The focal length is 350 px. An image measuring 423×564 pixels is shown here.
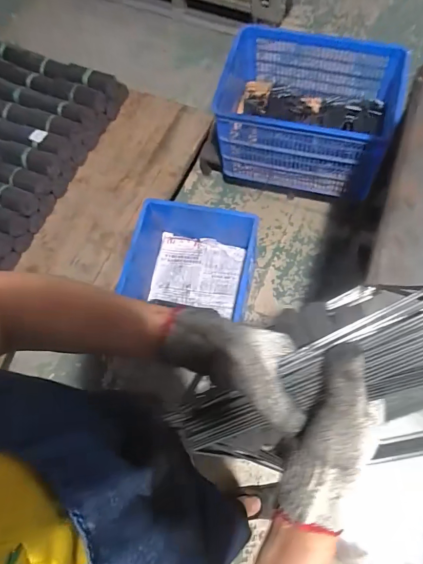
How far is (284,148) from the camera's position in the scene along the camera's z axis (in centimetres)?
126.3

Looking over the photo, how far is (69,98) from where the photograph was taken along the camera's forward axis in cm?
161.9

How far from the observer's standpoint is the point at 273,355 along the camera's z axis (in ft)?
0.952

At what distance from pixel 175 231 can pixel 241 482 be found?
0.972 metres

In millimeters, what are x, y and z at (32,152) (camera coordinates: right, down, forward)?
(-661, -467, 1529)

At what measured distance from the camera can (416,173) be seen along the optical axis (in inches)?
26.59

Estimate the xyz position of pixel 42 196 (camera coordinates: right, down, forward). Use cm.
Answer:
(-62.2, -30.0, 150.0)

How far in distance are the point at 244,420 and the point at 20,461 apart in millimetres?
171

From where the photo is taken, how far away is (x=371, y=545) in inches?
17.57

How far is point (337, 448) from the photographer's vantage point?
228 millimetres

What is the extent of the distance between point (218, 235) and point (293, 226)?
0.317 m

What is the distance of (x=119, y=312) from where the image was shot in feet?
1.067

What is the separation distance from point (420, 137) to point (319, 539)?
30.28 inches

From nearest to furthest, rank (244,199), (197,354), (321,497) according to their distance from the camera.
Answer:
(321,497)
(197,354)
(244,199)

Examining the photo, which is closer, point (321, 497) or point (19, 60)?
point (321, 497)

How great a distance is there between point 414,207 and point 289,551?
0.619 meters

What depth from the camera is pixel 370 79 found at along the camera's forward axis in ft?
4.318

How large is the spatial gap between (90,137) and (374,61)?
1138 millimetres

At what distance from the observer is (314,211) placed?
1.509 meters

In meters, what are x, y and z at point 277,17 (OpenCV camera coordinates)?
(0.345, -1.227, 1.843)

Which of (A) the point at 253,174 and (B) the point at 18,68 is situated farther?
(B) the point at 18,68

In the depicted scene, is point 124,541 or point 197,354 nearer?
point 124,541

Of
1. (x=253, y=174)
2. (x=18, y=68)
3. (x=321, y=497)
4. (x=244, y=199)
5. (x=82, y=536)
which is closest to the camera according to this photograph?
(x=82, y=536)
